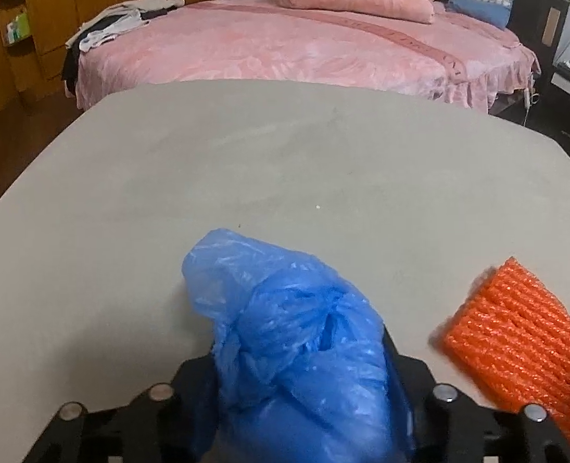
estimated depth of pixel [422, 219] (centimetres):
18
pixel [333, 93] observed depth (centimetres):
30
line length pixel [193, 239] to pixel [286, 28] (centimetres):
78
pixel [286, 28] depth beyond pixel [130, 299] (centimetres):
58
pixel [422, 219] to pixel [151, 9] straight line (centimetres):
165
